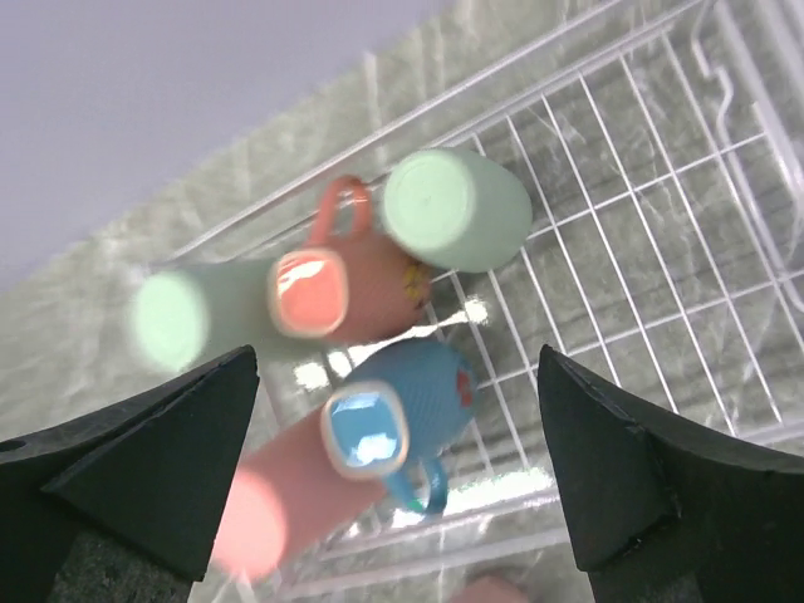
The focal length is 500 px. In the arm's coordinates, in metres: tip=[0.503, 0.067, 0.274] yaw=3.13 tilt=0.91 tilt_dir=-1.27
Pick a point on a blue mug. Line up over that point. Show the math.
Blue mug: at (396, 415)
Where the gripper would land: (528, 315)
Error right in the image ≈ -0.047 m
Error up in the image ≈ -0.048 m
Image right, in the arm's axes = (cos(yaw), sin(yaw)) = (cos(3.13), sin(3.13)) = (-1.000, 0.012)
Image up, in the arm's axes = (-sin(yaw), cos(yaw)) = (-0.012, -1.000)
Move = error right * image right + error up * image up = -0.047 * (-1.000, 0.012) + (-0.048) * (-0.012, -1.000) = (0.048, 0.047) m
Goal = tip + move = (0.503, 0.067) + (0.048, 0.047) = (0.551, 0.114) m
Length of the move = sqrt(0.048^2 + 0.047^2) = 0.067 m
Already lined up (within 0.02 m)? 0.067 >= 0.02, so no
